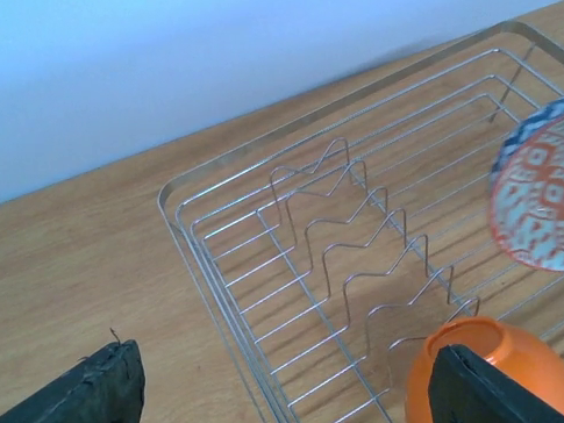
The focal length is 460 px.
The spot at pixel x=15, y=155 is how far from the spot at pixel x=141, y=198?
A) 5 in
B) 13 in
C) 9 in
A) 5 in

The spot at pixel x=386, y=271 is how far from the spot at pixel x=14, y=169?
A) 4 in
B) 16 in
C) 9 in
B) 16 in

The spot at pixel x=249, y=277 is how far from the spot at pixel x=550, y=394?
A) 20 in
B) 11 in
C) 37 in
B) 11 in

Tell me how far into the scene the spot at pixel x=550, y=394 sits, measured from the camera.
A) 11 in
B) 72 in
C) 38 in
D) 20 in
A) 11 in

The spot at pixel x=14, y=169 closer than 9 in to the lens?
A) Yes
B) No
B) No

